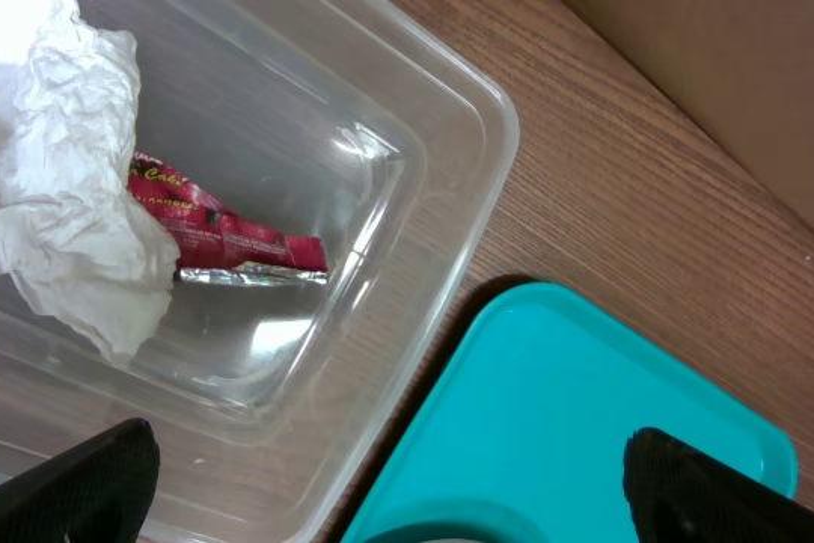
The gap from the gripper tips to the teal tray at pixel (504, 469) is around 9.7 in.
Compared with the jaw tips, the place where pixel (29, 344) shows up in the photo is higher.
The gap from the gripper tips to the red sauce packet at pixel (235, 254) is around 5.8 in.
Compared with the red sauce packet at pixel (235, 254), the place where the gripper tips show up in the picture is lower.
